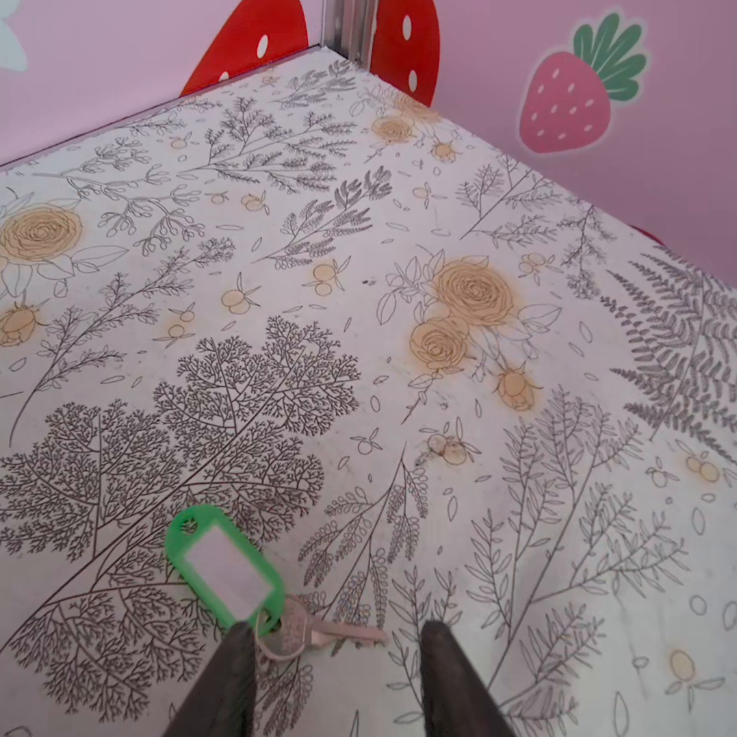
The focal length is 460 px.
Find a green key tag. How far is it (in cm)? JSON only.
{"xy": [229, 574], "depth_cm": 15.4}
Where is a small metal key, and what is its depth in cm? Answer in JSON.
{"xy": [306, 631], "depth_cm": 14.8}
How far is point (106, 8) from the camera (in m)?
0.277
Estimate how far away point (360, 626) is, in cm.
15.2
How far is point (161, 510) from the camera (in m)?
0.165
